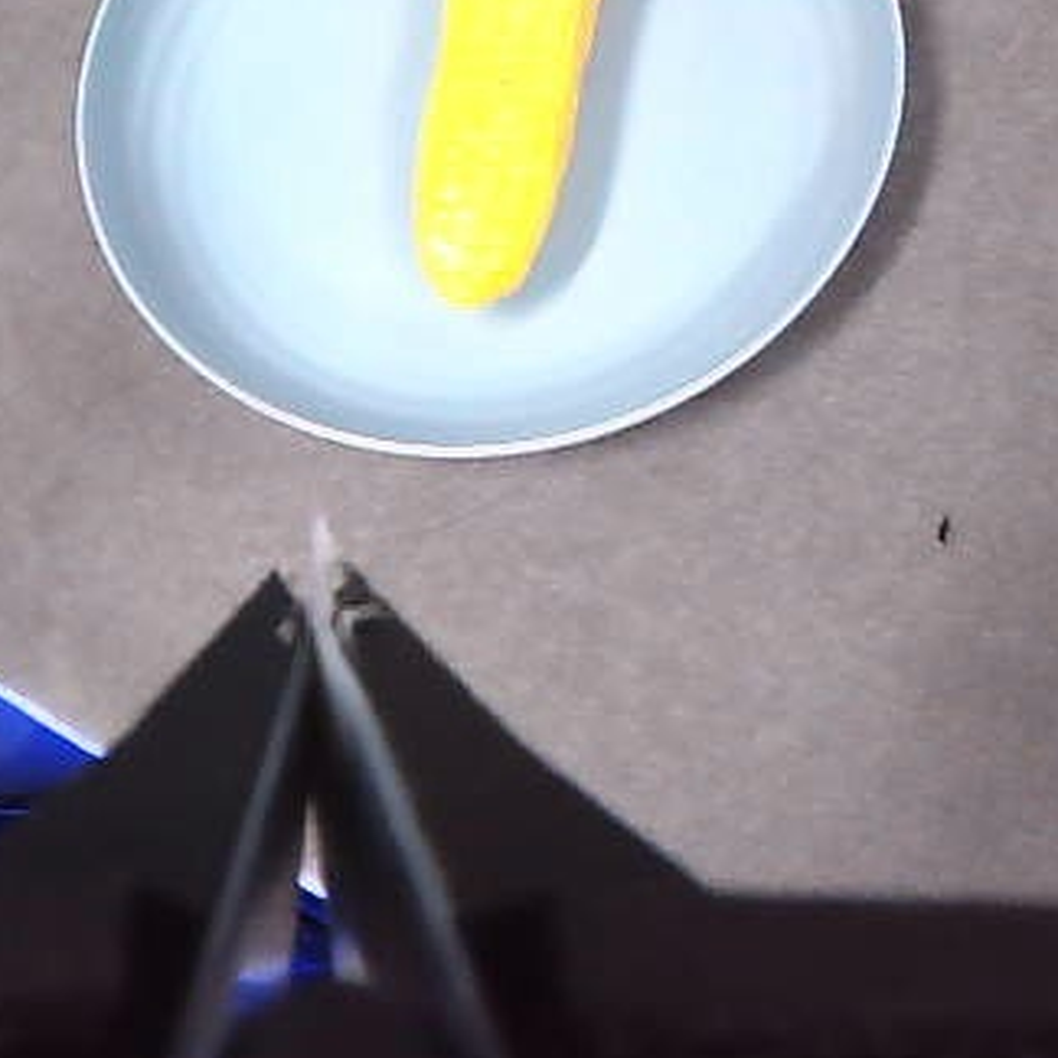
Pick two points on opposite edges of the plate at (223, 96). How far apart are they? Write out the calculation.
Actual size ≈ 19.9 cm
Opposite edges: (80, 150), (903, 47)
Size in the image = √((903 - 80)² + (150 - 47)²) = 829 px
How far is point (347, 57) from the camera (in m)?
0.39
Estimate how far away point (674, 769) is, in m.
0.31
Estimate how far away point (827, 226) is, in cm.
33.3
